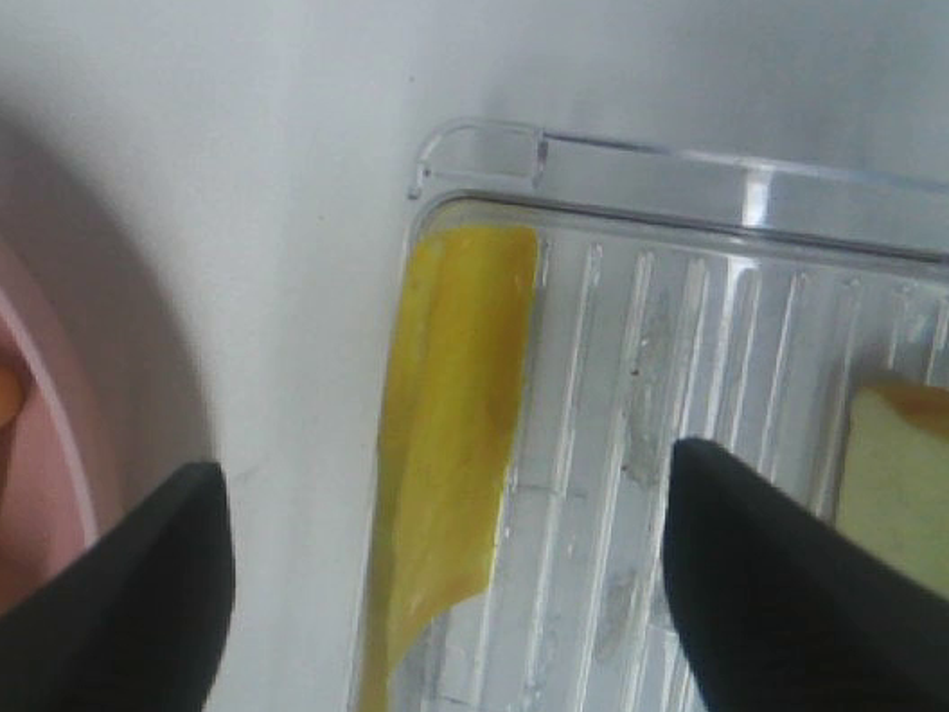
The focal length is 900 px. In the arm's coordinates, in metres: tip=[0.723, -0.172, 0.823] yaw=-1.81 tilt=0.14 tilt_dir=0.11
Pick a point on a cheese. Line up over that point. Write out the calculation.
Cheese: pixel (450, 405)
Going straight down, the gripper lands at: (440, 358)
Offset right in the picture ≈ 0.002 m
Offset up in the picture ≈ -0.010 m
Picture right, in the arm's axes = (cos(yaw), sin(yaw)) = (cos(-1.81), sin(-1.81)) = (-0.237, -0.972)
Picture up, in the arm's axes = (-sin(yaw), cos(yaw)) = (0.972, -0.237)
Move = offset right × picture right + offset up × picture up = 0.002 × (-0.237, -0.972) + (-0.010) × (0.972, -0.237) = (-0.010, 0.000) m
New position = tip + move = (0.723, -0.172) + (-0.010, 0.000) = (0.713, -0.172) m
Distance to move = √((-0.010)² + 0.000²) = 0.010 m
Lined up already (within 0.02 m)? 0.010 < 0.02, so yes
